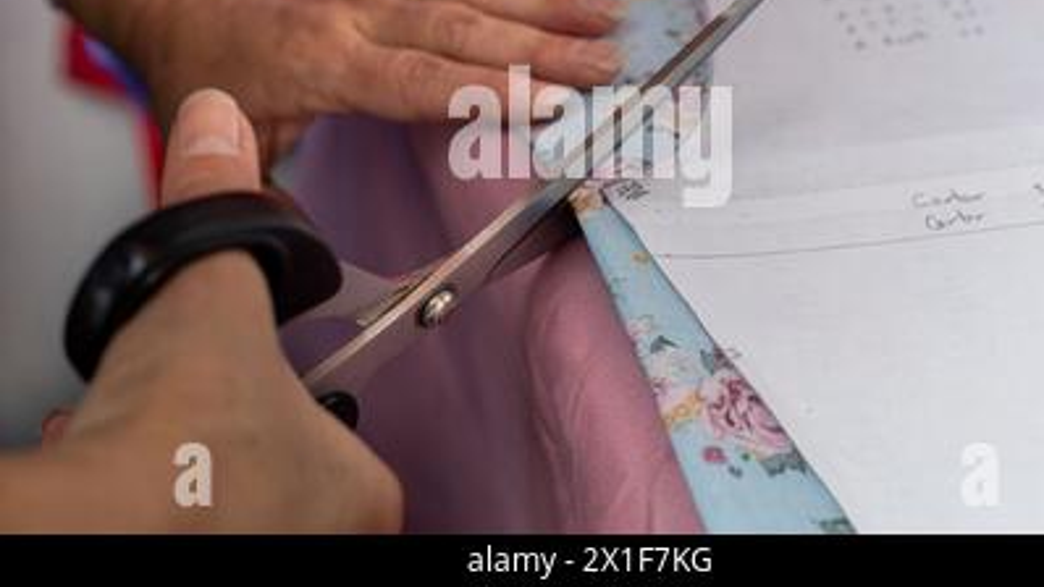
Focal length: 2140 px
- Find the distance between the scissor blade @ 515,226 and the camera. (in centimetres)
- Around 62 centimetres.
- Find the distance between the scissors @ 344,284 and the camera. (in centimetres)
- Around 60 centimetres.
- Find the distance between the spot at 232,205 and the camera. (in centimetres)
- Around 54 centimetres.
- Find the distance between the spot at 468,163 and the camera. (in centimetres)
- Around 70 centimetres.
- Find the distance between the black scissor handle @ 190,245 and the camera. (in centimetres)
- Around 53 centimetres.
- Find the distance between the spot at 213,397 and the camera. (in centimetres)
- Around 52 centimetres.
